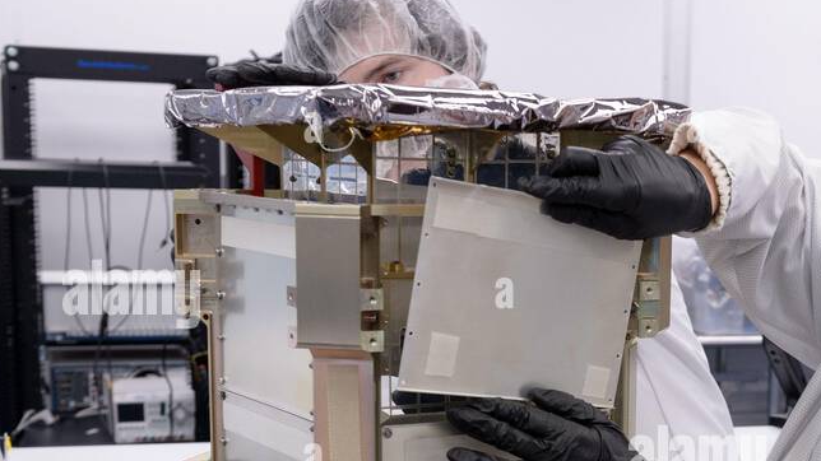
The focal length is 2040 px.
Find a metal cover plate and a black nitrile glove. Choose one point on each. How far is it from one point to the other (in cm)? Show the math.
Metal cover plate: pixel (514, 299), depth: about 160.1 cm
Black nitrile glove: pixel (548, 457), depth: about 162.0 cm
Offset across the image: about 12.5 cm
Depth offset = 162.0 - 160.1 = 1.9 cm
Total distance = sqrt(offset across the image^2 + depth offset^2) = sqrt(12.5^2 + 1.9^2) = 12.6 cm
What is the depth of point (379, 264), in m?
1.567
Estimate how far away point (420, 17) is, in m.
2.255
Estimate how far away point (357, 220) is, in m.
1.536
